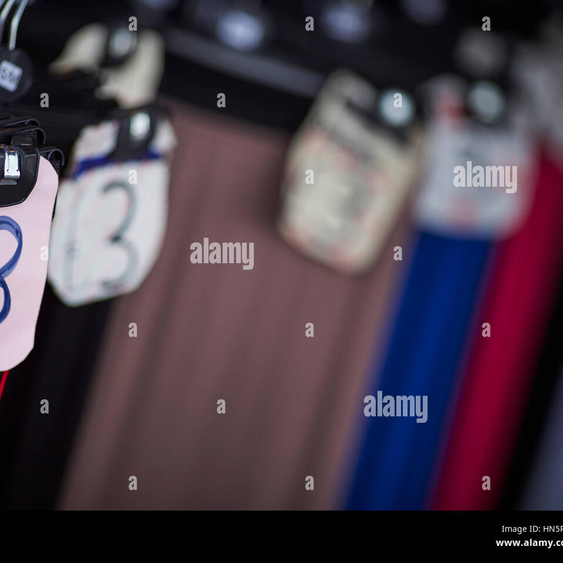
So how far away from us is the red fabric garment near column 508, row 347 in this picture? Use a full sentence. The camera sees the red fabric garment near column 508, row 347 at a depth of 73.6 centimeters.
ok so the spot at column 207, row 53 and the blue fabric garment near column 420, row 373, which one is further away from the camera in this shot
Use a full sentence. In terms of distance to the camera, between the spot at column 207, row 53 and the blue fabric garment near column 420, row 373 the larger belongs to the blue fabric garment near column 420, row 373.
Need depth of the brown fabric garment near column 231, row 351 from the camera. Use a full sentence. The camera sees the brown fabric garment near column 231, row 351 at a depth of 64.5 centimeters.
